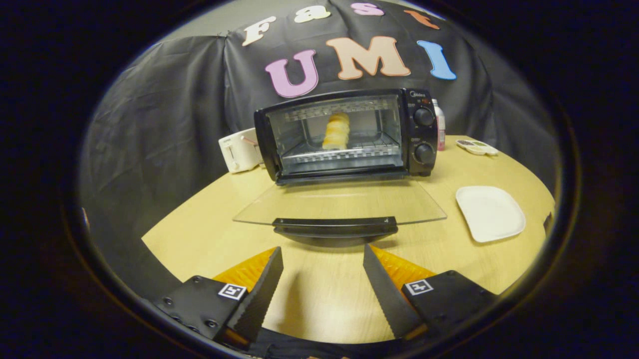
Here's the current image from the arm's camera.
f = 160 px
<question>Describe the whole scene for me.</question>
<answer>A black toaster oven sits on a light wooden table with its glass door down and a golden piece of bread inside. A white dish is on the right, and the two fingers of a gripper reach in from the bottom. Behind the table hangs a dark cloth with colourful letters on it.</answer>
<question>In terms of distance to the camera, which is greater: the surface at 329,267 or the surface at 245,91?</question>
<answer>The surface at 245,91</answer>
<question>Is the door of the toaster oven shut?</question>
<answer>No, the glass door is folded down open.</answer>
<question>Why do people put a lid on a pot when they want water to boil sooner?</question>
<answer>The lid keeps heat and steam from escaping, so the water warms up faster.</answer>
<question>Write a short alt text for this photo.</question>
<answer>A gripper faces an open toaster oven with a piece of bread inside, on a light wooden table.</answer>
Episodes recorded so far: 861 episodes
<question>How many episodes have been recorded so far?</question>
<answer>861 episodes</answer>
